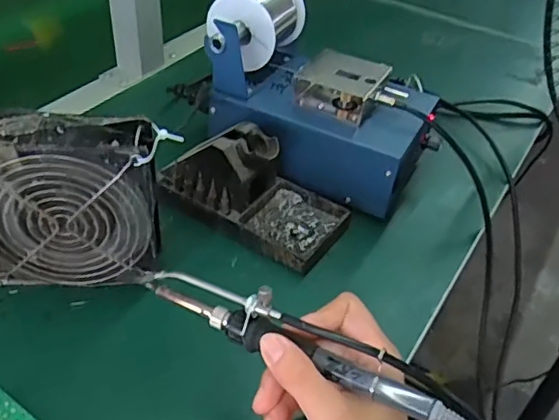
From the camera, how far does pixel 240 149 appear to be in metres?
0.447

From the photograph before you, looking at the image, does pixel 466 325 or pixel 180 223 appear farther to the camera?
pixel 466 325

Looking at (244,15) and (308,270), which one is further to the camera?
(244,15)

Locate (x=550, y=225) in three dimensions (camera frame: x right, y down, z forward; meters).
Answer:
(0.718, 0.043, 1.545)

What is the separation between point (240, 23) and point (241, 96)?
2.42 inches

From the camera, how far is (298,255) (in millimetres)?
439

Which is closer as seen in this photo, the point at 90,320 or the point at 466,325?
the point at 90,320

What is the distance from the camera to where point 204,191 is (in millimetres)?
465

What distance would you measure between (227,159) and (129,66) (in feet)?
0.890

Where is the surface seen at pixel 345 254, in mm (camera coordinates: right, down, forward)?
(57, 38, 490)

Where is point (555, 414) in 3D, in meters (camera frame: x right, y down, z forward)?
(0.588, 0.436, 1.221)

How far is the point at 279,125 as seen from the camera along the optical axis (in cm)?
49.2

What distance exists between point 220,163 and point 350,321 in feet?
0.606

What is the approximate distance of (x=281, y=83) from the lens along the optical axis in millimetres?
522

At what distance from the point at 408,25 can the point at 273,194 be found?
44.7 cm

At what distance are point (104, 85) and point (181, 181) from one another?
0.246 metres

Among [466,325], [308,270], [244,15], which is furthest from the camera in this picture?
[466,325]

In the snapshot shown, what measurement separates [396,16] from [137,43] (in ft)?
1.270

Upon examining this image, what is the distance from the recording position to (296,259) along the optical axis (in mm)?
441

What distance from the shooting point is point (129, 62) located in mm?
647

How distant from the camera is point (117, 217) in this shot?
1.228ft

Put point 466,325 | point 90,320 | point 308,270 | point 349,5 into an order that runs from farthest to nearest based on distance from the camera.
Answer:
point 466,325 > point 349,5 > point 308,270 > point 90,320

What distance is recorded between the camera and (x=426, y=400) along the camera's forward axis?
28.2 cm
